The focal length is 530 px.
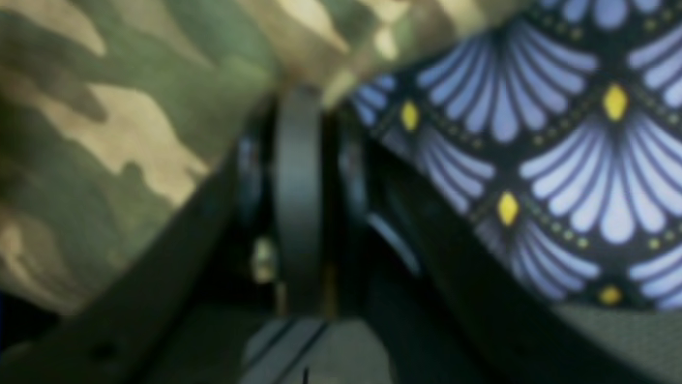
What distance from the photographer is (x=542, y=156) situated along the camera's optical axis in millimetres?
105

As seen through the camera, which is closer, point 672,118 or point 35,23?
point 672,118

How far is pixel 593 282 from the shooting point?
106mm

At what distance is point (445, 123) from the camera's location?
11.0cm

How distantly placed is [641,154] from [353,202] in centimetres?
5.4

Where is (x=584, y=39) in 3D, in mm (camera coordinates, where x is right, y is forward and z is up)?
(44, 98, 28)

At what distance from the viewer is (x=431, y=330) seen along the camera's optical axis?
0.238 ft

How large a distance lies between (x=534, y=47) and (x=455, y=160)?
1.04 inches

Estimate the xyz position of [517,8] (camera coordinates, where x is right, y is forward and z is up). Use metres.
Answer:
(0.031, 0.093, 0.033)

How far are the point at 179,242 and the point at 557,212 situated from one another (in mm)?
72

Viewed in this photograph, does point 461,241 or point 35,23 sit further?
point 35,23

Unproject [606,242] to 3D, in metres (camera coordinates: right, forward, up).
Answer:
(0.050, 0.103, -0.009)

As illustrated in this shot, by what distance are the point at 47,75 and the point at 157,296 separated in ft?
0.33

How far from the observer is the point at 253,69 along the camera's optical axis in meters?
0.12

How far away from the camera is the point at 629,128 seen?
9.8 cm

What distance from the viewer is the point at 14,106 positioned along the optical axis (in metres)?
0.14

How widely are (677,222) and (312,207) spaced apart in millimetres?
66

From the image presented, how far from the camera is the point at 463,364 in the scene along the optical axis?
6.4 cm

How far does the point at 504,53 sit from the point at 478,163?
0.073ft

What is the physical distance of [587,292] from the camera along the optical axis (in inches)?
4.22
